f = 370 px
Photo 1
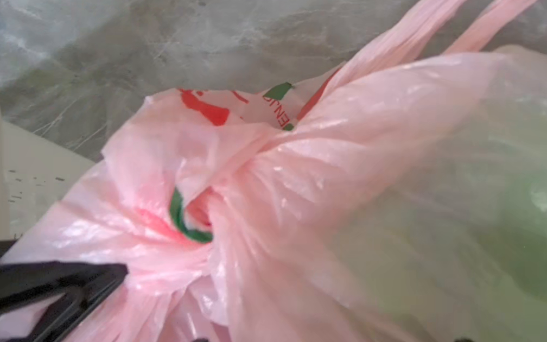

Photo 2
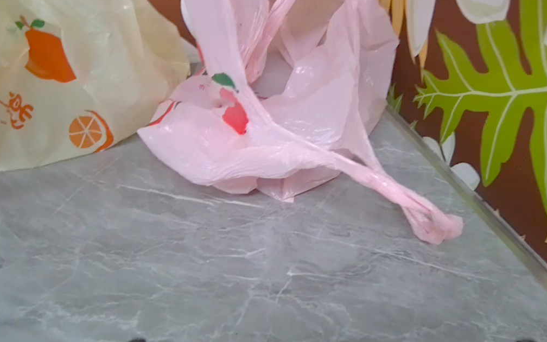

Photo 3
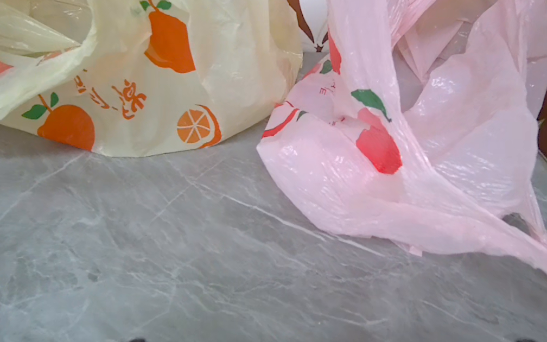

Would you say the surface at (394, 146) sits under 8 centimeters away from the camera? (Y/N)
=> N
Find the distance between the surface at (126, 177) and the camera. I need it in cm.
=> approx. 29.6 centimeters
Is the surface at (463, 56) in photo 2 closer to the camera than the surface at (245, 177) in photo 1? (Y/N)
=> N
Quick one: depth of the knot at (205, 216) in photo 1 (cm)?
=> approx. 11.3 centimeters
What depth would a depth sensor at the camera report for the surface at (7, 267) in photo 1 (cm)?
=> approx. 11.5 centimeters
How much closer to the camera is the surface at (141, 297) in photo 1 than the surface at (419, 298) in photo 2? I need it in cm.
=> 11.0 centimeters
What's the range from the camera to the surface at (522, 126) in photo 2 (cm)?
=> approx. 30.3 centimeters
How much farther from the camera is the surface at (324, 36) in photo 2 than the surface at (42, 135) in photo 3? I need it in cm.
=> 14.3 centimeters
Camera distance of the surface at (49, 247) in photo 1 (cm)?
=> approx. 11.7 centimeters
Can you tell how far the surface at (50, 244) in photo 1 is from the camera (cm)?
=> approx. 11.7 centimeters
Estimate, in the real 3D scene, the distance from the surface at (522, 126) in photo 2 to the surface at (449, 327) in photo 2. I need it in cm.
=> approx. 19.2 centimeters
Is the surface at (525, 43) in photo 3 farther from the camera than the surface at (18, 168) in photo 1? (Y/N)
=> Y
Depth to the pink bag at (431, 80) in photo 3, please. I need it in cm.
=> approx. 29.8 centimeters
